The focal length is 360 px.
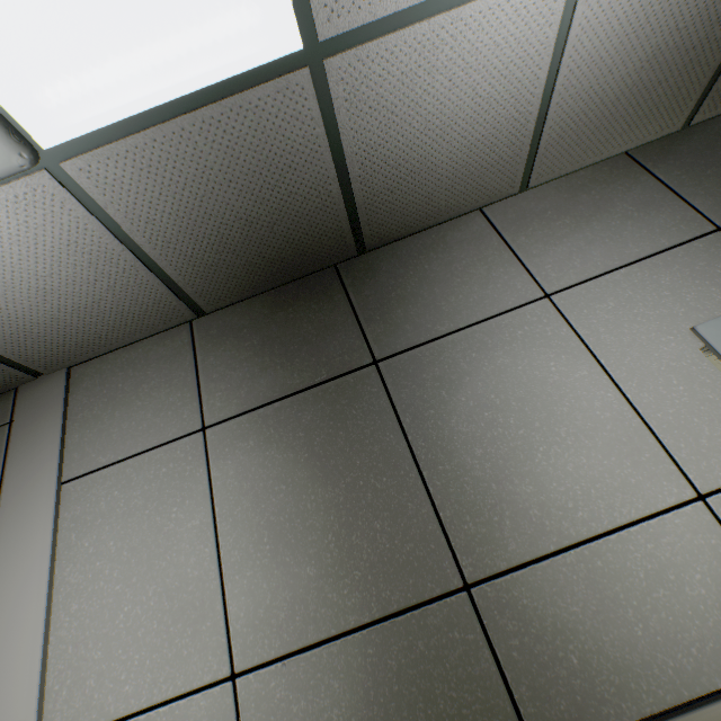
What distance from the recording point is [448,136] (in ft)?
5.46

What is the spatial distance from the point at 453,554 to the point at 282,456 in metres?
0.83

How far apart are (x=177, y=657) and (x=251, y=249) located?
5.81ft

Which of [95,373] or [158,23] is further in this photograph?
[95,373]

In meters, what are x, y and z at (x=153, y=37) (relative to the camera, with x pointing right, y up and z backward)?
(-0.62, 0.97, -1.09)

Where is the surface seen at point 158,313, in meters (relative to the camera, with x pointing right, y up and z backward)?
(-1.12, 0.26, -1.99)

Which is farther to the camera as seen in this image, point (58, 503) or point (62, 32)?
point (58, 503)

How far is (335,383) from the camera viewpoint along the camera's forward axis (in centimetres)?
179

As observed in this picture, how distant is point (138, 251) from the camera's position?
166 centimetres

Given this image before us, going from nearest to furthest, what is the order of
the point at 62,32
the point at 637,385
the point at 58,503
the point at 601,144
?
the point at 62,32 < the point at 637,385 < the point at 58,503 < the point at 601,144

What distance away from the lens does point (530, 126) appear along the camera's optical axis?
1.76 metres

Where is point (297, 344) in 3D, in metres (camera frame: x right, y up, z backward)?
(-0.33, 0.09, -1.93)

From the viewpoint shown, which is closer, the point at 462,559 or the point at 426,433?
the point at 462,559

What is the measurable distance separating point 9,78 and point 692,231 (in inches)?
111

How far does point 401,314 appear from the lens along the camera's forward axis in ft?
6.23

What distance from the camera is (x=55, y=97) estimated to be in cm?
113

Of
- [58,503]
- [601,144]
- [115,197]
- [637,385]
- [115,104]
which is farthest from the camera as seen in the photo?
[601,144]

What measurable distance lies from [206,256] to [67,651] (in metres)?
1.78

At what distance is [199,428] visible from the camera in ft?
5.93

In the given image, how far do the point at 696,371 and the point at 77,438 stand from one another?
9.73 ft

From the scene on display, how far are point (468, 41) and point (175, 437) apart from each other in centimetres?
213

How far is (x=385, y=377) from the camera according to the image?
5.75 feet

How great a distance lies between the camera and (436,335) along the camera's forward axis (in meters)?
1.81
